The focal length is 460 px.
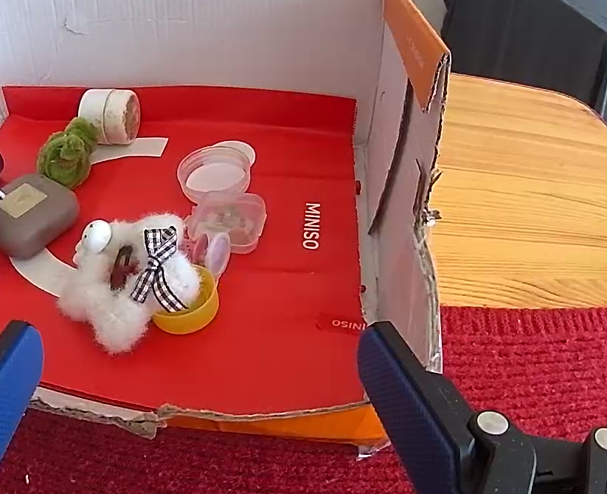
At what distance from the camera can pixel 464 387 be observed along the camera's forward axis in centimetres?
18.1

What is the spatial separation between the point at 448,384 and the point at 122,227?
149 millimetres

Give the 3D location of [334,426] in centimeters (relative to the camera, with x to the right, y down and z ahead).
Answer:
(1.1, 5.1, 12.4)

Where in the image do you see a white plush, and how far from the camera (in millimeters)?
(127,288), 166 millimeters

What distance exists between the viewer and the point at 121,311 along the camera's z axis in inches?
6.31

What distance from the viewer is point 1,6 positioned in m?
0.224

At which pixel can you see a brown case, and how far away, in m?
(35, 214), 0.195 m

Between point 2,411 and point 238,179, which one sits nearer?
point 2,411

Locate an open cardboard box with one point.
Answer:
[179, 29]

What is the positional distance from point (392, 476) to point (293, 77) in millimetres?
224

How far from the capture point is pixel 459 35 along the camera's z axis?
1.076m

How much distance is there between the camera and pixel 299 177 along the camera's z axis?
0.858 ft

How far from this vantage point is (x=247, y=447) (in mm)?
156

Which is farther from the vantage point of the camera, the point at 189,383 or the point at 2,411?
the point at 189,383

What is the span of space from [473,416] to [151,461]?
0.385ft

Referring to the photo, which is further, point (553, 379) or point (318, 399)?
point (553, 379)

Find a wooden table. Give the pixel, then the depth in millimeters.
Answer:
(548,192), 294 millimeters

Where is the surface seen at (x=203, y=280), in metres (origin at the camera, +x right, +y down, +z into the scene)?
(-0.040, 0.014, 0.183)

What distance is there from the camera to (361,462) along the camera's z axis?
0.513 ft

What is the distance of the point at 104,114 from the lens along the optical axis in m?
0.244

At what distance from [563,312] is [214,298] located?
0.181 m

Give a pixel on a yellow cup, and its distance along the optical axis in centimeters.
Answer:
(193, 316), 17.2 centimeters

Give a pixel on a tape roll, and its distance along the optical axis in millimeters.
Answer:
(113, 114), 245 millimeters
